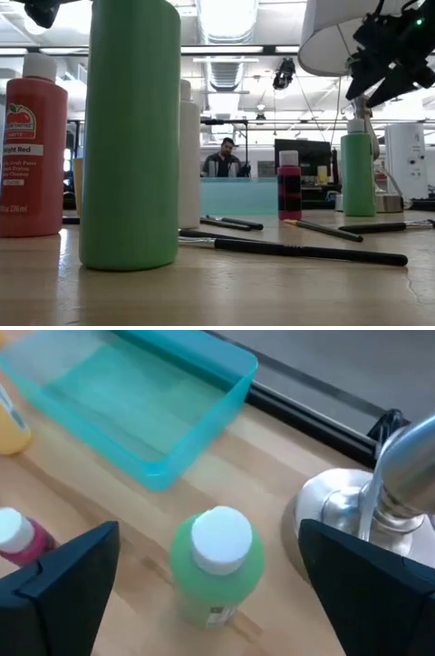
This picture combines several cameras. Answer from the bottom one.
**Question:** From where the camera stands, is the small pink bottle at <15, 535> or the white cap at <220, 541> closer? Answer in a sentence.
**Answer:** The nearer to the camera, of the small pink bottle at <15, 535> and the white cap at <220, 541>, is the white cap.

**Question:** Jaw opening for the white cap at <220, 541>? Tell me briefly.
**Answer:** Width-wise, the white cap at <220, 541> comes in at 26 millimetres.

